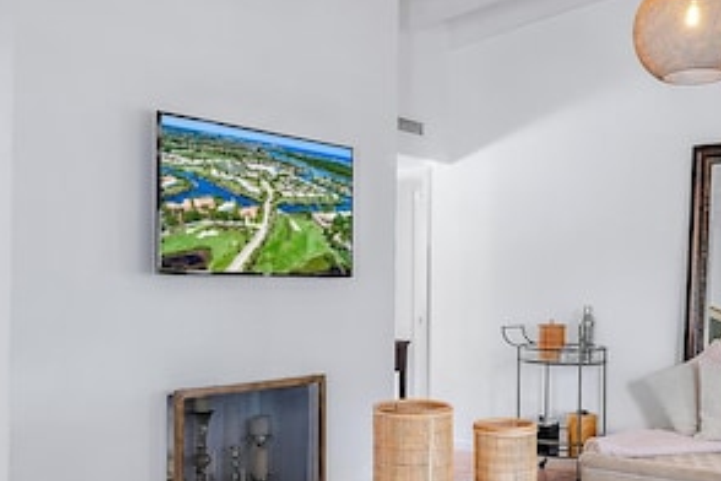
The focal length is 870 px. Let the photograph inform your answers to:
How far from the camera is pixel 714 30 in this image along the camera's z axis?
2833 mm

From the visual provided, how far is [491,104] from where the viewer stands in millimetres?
6230

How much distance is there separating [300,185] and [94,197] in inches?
43.7

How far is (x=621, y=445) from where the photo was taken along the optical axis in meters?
4.37

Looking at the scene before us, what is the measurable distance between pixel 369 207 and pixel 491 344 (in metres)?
1.67

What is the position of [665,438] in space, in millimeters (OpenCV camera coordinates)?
(1651, 1067, 4542)

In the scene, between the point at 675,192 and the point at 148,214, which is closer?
the point at 148,214

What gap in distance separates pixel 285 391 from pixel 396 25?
7.52 ft

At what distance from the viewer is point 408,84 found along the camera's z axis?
610 centimetres

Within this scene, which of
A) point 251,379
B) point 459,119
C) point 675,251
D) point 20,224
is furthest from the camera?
point 459,119

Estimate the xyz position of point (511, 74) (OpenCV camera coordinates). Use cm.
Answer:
(106, -115, 612)

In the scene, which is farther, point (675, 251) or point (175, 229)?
point (675, 251)

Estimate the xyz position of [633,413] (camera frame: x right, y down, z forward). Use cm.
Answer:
(173, 109, 533)

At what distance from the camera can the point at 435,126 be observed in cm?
633

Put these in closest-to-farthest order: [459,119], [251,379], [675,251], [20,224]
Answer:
[20,224], [251,379], [675,251], [459,119]

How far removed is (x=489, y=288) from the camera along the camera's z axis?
6.17 m

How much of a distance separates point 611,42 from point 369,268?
2191 millimetres

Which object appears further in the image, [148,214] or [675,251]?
[675,251]

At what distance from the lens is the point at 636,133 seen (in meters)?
5.47

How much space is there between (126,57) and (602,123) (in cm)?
308

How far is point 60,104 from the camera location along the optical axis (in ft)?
12.3

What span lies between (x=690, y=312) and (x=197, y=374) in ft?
9.43

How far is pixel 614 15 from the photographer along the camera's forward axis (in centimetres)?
561
